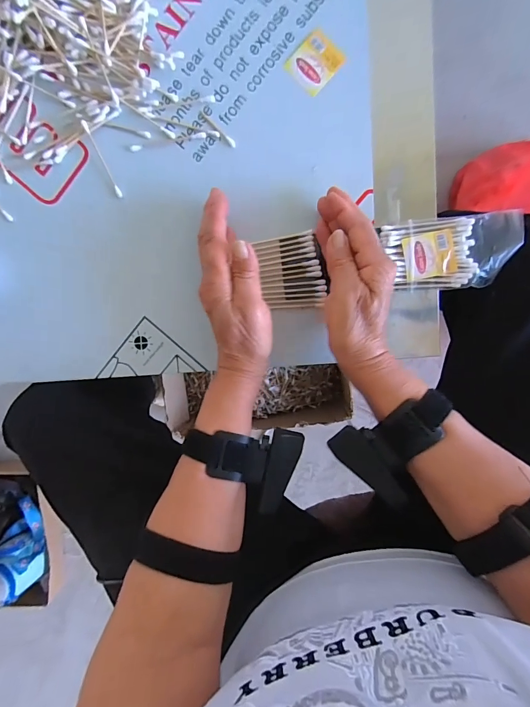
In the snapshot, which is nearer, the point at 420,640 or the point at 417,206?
the point at 420,640

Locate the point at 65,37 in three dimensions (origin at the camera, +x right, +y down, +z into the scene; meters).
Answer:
(-0.174, -0.276, 0.320)

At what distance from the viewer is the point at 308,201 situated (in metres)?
0.352

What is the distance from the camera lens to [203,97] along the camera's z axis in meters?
0.342

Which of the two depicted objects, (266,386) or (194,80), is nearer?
(194,80)

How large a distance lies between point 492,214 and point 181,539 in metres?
0.370

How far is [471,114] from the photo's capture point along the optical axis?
79.2 cm

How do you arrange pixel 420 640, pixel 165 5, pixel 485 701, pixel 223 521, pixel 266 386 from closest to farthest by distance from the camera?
pixel 485 701 < pixel 420 640 < pixel 223 521 < pixel 165 5 < pixel 266 386

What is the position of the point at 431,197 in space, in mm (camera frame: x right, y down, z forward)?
(155, -145, 341)

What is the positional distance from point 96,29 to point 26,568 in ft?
3.077

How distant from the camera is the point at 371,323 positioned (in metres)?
0.279

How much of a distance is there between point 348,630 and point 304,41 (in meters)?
0.449

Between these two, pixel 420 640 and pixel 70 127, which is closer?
pixel 420 640

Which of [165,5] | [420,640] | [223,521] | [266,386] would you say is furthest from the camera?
[266,386]

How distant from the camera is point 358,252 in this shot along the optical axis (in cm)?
29.2

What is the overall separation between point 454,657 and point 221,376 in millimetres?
217

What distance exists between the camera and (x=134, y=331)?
371mm

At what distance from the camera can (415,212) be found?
0.342 meters

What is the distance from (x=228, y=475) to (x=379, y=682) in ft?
0.499

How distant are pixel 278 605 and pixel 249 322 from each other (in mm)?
227

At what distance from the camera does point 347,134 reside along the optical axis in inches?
13.33

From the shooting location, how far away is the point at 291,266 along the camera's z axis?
13.99 inches

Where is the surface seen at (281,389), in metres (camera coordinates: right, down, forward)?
(0.033, 0.074, 0.746)
